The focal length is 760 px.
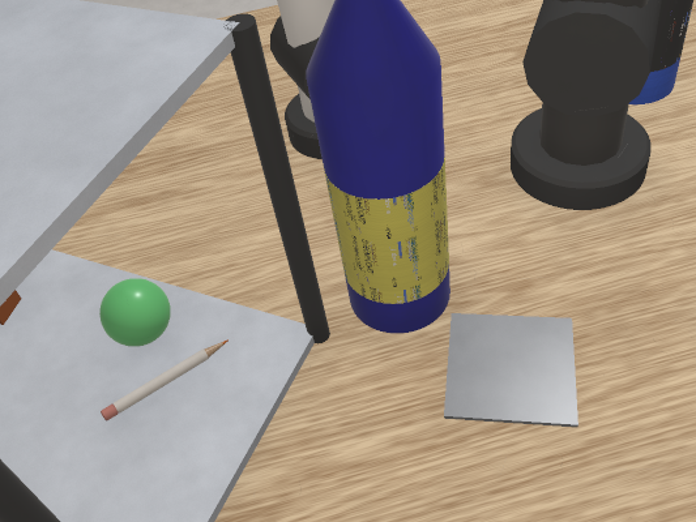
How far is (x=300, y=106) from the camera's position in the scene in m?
0.80

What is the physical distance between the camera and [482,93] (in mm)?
837

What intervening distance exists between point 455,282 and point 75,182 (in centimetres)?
38.7

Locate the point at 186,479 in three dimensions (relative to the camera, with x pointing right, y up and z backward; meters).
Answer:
(-0.118, -0.160, -0.558)

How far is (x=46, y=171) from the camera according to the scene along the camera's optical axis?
355 millimetres

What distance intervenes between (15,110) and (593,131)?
472 mm

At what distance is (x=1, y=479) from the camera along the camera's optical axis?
12.87 inches

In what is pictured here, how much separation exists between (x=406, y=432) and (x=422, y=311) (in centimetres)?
10.0

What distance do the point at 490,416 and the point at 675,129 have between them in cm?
38.4

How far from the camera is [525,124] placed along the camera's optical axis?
2.421ft

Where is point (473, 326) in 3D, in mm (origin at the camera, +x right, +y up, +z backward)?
(103, -54, -624)

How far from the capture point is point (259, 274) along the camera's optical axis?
697 mm

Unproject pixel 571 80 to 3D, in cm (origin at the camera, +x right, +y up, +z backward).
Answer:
(18.1, 14.6, -61.0)

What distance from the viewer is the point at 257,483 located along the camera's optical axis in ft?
1.84

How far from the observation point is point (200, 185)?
791 millimetres

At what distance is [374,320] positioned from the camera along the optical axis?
0.63 meters
